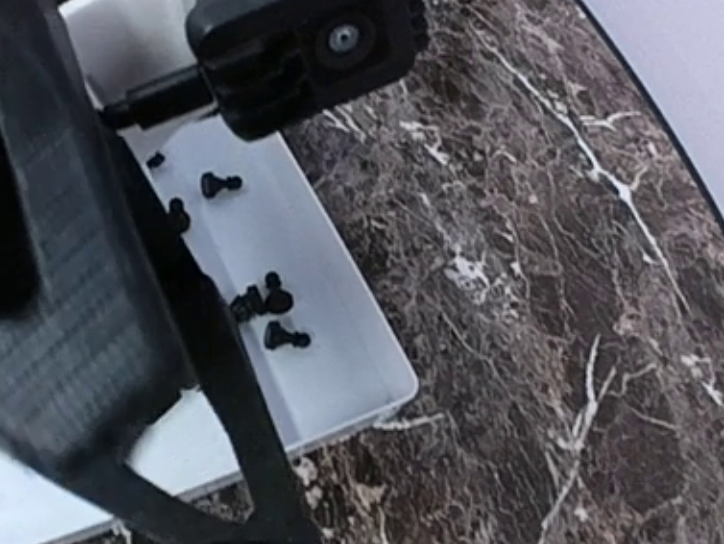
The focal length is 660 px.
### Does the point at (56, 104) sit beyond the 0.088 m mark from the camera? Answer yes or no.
No

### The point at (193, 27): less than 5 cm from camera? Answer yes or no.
No

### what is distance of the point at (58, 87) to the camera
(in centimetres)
6.2 cm

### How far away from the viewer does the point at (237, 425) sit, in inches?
5.5 in

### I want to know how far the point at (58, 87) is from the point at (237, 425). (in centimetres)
9.5 cm

